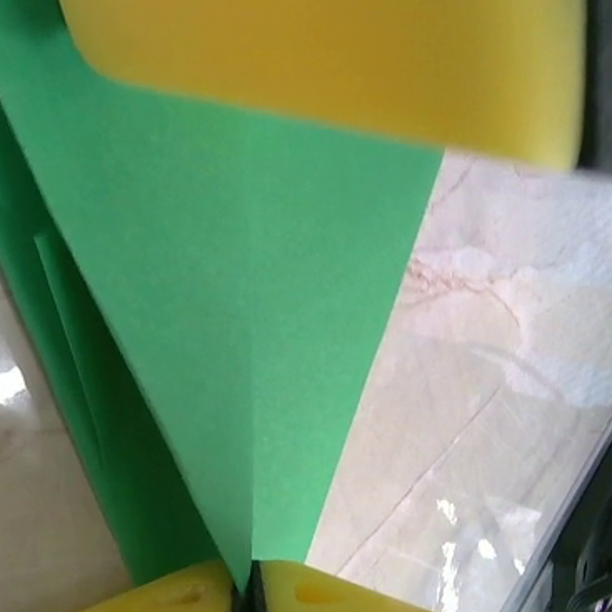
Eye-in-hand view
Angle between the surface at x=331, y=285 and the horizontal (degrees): 0 degrees
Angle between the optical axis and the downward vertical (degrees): 54 degrees
